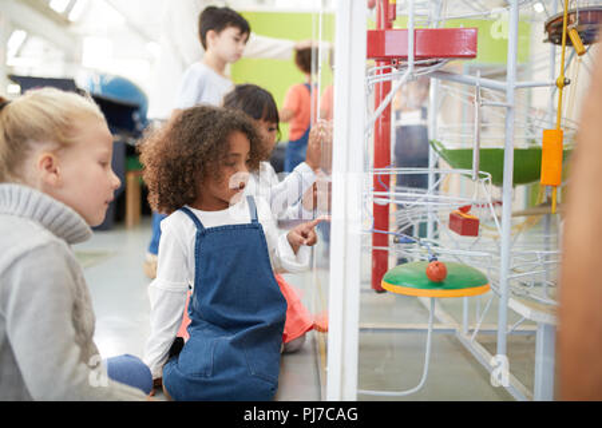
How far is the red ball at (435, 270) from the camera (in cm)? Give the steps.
Edges: (436, 260), (436, 282)
Real size ≈ 3.8 cm
Apparent size = 282 - 260 = 22 px
Focal length ≈ 490 px
Distance from the camera = focal length * real size / apparent size = 490 * 3.8 / 22 = 84.6 cm
